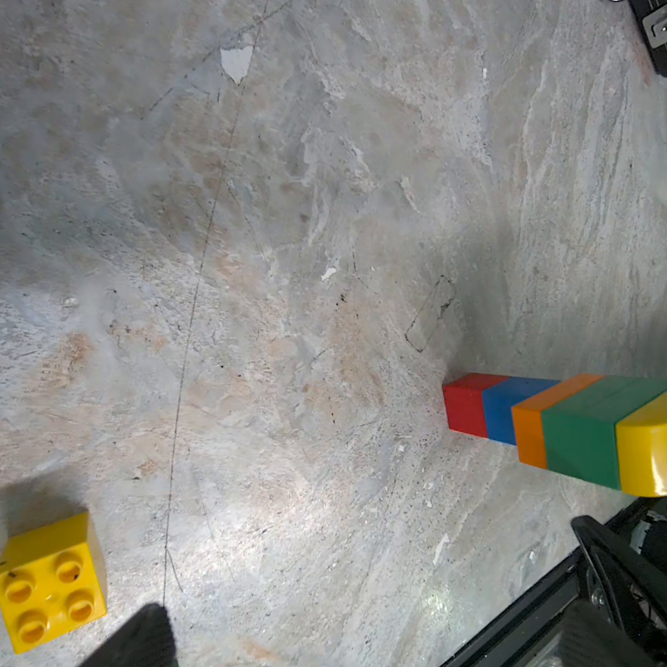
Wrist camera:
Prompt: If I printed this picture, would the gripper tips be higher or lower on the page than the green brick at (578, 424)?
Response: lower

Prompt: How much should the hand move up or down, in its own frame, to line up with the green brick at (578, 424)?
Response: down 2.9 cm

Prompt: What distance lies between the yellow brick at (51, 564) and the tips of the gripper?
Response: about 14.7 cm

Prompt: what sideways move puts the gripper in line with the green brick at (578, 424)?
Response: right 10.4 cm

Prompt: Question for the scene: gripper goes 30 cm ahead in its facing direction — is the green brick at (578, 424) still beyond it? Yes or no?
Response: no

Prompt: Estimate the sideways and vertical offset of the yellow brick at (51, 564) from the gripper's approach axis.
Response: left 12.4 cm, then down 5.3 cm

